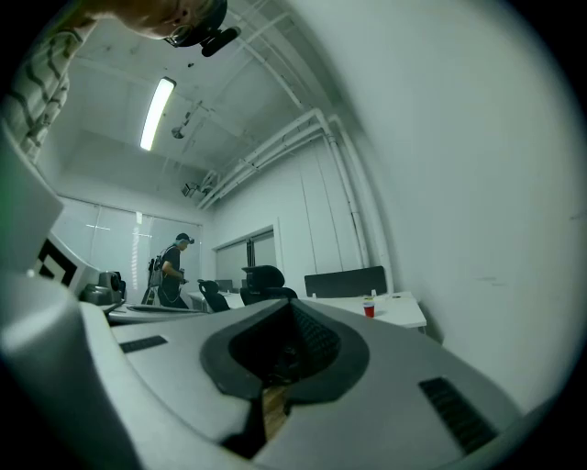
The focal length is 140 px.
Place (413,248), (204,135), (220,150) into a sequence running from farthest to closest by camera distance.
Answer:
(220,150), (204,135), (413,248)

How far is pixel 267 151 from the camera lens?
1.915 meters

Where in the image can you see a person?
(171, 269)

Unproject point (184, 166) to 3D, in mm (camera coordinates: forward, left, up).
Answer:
(2816, 2764, 1731)

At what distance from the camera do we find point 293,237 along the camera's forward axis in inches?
67.94

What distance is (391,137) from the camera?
2.200 feet

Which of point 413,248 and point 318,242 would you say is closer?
point 413,248

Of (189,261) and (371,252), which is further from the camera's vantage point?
(189,261)

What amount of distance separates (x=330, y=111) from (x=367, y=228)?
1.806 meters

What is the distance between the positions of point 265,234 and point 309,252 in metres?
0.988

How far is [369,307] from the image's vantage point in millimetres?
652

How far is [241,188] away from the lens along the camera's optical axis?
2.624 meters

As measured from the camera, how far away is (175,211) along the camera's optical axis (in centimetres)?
263.2

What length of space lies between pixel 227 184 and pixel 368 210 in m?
2.482

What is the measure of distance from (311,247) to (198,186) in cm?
302.8

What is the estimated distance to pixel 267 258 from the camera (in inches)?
87.02

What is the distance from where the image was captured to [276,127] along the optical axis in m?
2.031

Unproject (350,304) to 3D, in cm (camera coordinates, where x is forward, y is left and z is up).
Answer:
(97.2, -44.7, -54.3)

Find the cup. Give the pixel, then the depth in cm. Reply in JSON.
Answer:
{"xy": [369, 310], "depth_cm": 64.9}
